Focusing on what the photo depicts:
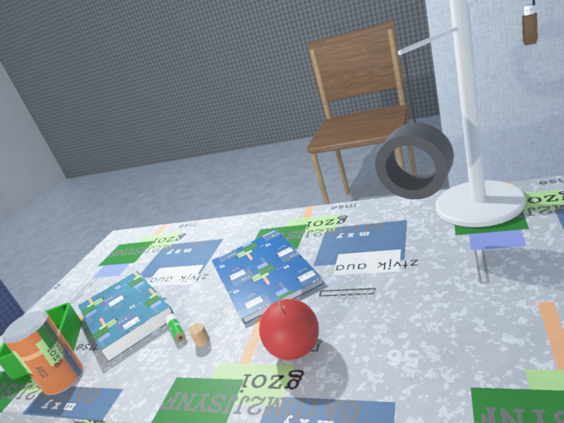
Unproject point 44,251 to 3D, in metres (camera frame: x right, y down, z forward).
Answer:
(-1.675, 0.281, 3.095)

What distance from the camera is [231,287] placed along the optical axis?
0.783 metres

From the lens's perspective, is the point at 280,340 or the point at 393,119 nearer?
the point at 280,340

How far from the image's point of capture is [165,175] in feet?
12.504

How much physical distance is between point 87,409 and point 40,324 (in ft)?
0.471

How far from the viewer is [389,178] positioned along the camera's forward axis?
0.695m

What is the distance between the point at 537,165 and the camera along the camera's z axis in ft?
5.687

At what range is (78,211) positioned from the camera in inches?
143.31

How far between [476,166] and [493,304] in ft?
0.877

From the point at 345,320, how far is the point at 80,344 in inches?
19.09

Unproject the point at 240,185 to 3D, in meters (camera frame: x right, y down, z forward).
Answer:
(-0.292, -0.182, 3.104)

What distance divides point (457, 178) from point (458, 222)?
46.47 inches

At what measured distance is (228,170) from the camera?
344.8 centimetres

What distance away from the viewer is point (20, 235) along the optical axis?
11.646 feet

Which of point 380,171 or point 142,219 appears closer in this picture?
point 380,171

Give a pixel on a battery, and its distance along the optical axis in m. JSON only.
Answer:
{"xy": [175, 328], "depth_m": 0.718}

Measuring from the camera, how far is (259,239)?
906mm

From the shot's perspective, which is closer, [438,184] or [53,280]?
[438,184]
